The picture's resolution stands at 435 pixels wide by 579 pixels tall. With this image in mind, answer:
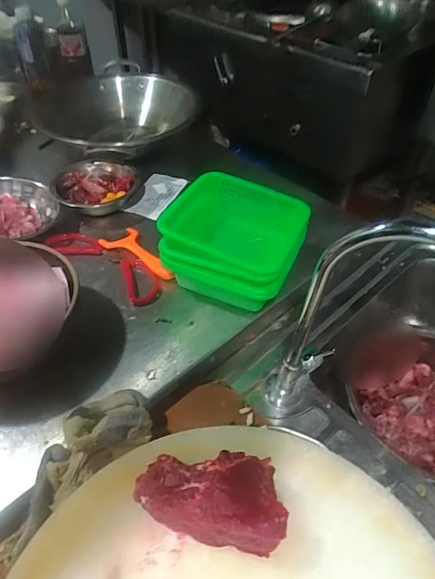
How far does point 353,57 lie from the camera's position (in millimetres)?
1715

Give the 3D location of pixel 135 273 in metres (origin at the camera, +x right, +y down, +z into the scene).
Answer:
(-0.133, -0.027, 0.680)

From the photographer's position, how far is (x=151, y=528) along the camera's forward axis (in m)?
0.40

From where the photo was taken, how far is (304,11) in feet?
6.70

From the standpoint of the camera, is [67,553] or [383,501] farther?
[383,501]

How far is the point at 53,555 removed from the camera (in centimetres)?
38.0

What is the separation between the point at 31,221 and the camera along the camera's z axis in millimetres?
734

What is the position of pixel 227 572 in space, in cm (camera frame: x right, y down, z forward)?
(0.9, 25.5, 37.8)

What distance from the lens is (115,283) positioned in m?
0.65

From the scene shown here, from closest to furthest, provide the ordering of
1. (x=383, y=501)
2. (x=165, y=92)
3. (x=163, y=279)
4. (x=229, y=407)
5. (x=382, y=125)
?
(x=383, y=501) < (x=229, y=407) < (x=163, y=279) < (x=165, y=92) < (x=382, y=125)

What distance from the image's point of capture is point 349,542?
0.40 metres

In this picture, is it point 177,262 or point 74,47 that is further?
point 74,47

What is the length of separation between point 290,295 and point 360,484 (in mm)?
293

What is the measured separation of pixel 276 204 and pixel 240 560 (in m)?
0.48

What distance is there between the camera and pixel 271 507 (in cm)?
37.2

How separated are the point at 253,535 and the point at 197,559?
7.1 cm

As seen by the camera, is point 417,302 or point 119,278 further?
point 417,302

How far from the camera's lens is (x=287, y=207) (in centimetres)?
65.2

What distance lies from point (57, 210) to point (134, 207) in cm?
14.5

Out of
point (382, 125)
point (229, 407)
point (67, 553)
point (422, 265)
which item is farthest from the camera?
point (382, 125)

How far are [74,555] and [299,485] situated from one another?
0.22 meters

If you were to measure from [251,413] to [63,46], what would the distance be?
1.10 m

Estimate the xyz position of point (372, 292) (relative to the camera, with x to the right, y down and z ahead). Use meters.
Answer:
(0.277, 0.005, 0.749)
